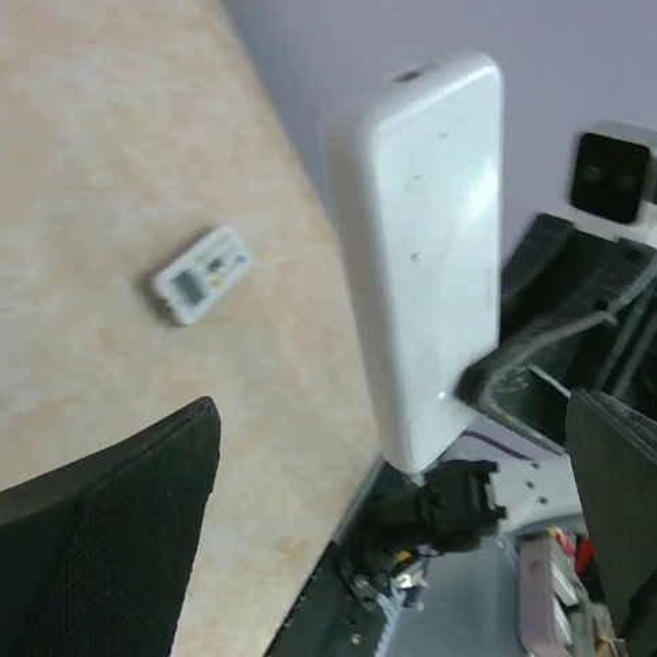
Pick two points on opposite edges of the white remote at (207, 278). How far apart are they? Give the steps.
Actual span: about 5.1 cm
Endpoints: (185, 250), (222, 296)
Apparent span = sqrt((222 - 185)^2 + (296 - 250)^2) = 59 px
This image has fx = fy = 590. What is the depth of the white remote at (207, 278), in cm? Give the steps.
Depth = focal length * actual span / apparent span = 590 * 5.1 / 59 = 51.0 cm
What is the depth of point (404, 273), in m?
0.16
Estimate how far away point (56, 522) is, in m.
0.07
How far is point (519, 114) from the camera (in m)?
0.76
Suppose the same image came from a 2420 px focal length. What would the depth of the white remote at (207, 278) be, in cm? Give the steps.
Depth = focal length * actual span / apparent span = 2420 * 5.1 / 59 = 209.2 cm
